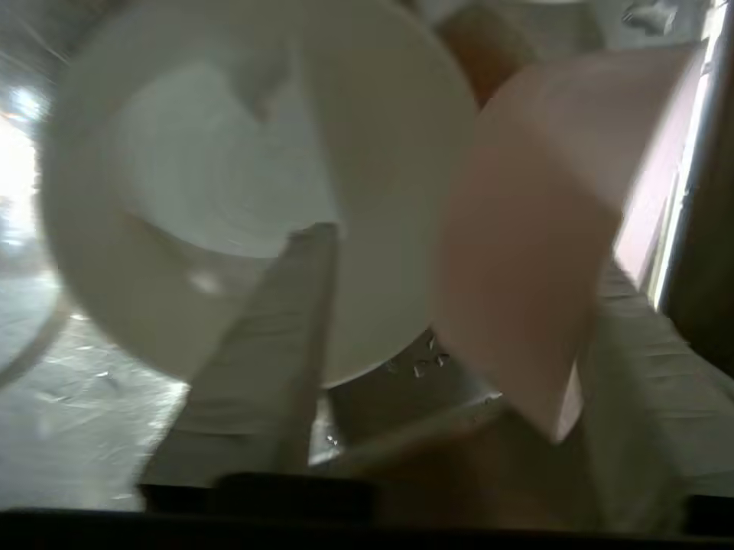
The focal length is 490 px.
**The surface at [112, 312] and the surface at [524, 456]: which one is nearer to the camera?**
surface at [112, 312]

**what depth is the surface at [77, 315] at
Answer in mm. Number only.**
178

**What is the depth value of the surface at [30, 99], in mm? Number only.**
149

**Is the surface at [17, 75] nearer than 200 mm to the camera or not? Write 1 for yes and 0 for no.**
1

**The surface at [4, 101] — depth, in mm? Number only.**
147

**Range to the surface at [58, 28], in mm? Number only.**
144

